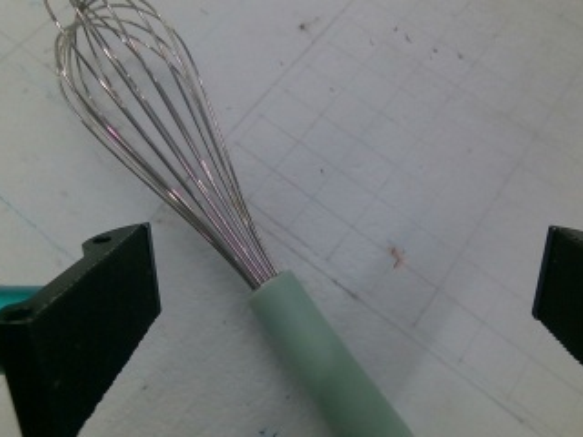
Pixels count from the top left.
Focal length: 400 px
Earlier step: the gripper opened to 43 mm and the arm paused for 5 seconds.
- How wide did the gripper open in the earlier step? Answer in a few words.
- 43 mm
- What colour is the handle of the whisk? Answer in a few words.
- Pale green
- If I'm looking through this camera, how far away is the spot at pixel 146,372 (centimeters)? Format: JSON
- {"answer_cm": 16.9}
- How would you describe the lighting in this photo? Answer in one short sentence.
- The lighting is soft and somewhat dim.
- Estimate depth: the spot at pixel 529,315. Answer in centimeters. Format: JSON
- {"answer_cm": 17.2}
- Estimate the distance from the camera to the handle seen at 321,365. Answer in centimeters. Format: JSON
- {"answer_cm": 14.7}
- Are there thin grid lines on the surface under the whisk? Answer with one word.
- Yes
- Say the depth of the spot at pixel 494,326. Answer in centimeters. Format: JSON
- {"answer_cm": 17.1}
